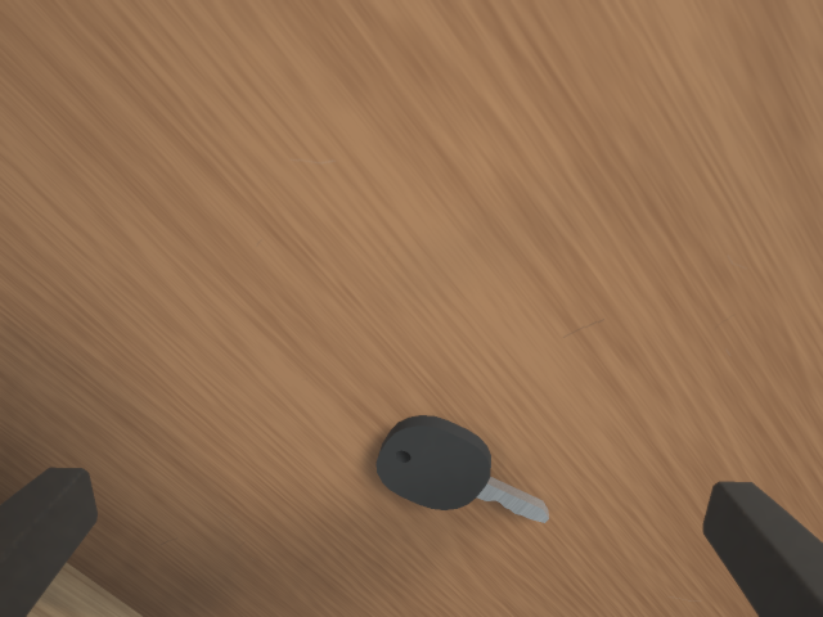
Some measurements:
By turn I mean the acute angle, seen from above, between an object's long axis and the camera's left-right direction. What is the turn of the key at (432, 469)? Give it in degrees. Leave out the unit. 24
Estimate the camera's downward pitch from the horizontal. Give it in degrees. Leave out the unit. 58
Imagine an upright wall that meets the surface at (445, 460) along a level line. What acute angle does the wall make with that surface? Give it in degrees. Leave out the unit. 90
